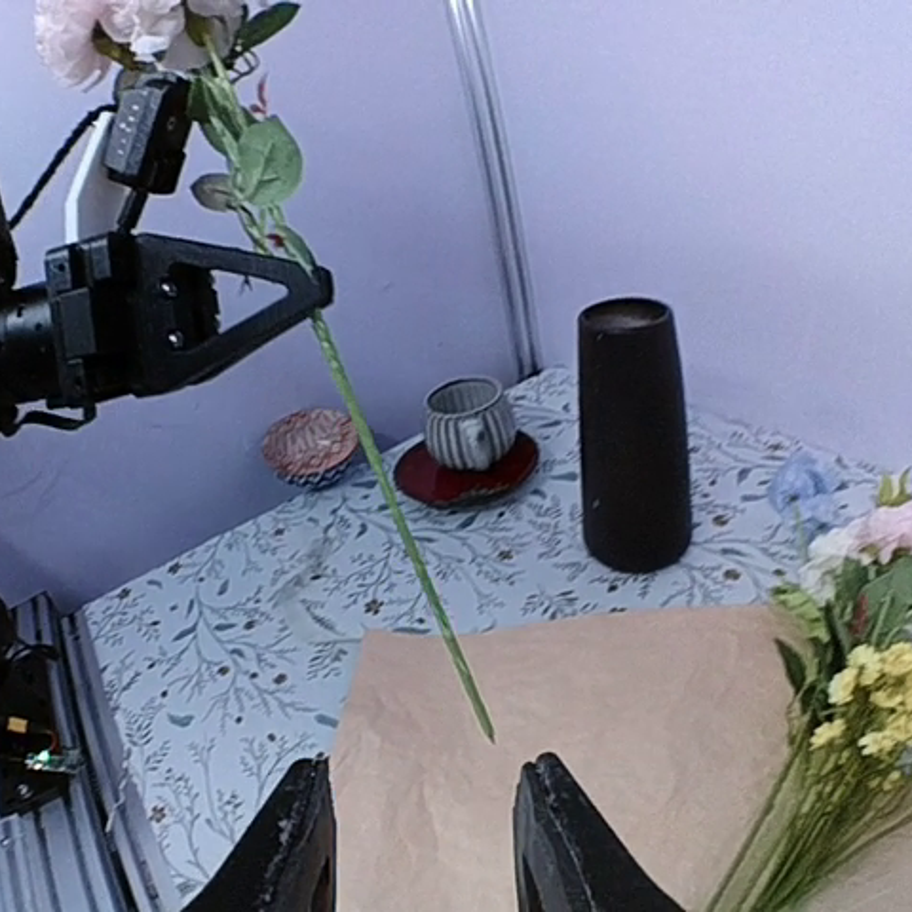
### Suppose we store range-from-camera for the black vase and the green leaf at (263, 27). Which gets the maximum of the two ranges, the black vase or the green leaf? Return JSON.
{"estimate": "the black vase"}

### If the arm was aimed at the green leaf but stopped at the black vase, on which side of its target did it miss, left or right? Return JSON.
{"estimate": "right"}

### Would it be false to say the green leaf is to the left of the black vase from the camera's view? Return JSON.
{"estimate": "no"}

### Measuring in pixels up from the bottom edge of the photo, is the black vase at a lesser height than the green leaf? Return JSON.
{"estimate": "yes"}

